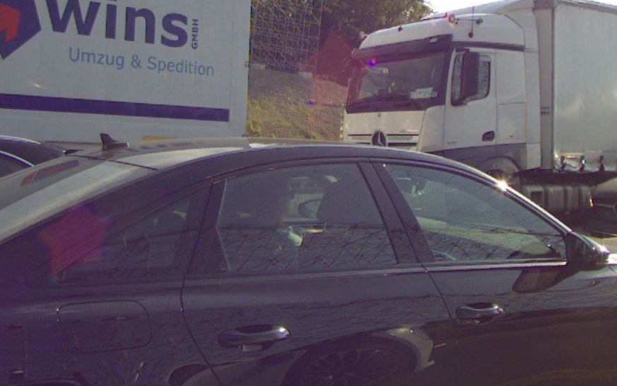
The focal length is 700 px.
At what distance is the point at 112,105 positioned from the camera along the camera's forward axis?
8.34m

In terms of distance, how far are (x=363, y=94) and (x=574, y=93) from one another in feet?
13.1

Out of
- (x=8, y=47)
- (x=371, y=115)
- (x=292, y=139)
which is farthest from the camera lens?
(x=292, y=139)

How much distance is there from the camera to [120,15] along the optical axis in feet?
27.2

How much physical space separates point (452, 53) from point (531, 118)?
2.10m

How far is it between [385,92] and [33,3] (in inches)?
239

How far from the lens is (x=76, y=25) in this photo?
26.2 ft

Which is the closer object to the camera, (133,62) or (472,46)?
(133,62)

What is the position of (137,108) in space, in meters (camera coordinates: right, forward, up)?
(-2.16, 8.53, 1.01)

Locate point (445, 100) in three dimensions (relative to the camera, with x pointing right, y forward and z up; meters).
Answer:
(2.14, 11.19, 1.42)

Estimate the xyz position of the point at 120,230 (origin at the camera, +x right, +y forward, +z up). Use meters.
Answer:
(-0.83, 3.02, -0.16)

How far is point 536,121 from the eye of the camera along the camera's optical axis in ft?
41.8

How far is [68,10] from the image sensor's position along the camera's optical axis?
7.87 metres

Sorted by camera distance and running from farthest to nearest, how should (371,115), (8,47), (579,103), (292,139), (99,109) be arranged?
1. (292,139)
2. (579,103)
3. (371,115)
4. (99,109)
5. (8,47)

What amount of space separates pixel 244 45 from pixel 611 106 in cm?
798

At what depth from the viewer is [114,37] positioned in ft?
27.1

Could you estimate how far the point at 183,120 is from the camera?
895cm

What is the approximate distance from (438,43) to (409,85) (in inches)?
30.6

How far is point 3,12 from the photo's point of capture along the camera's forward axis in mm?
7456

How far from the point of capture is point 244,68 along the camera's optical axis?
9.43 meters

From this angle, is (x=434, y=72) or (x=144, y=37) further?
(x=434, y=72)

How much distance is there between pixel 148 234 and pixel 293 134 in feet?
243

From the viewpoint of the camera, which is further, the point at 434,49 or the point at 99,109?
the point at 434,49
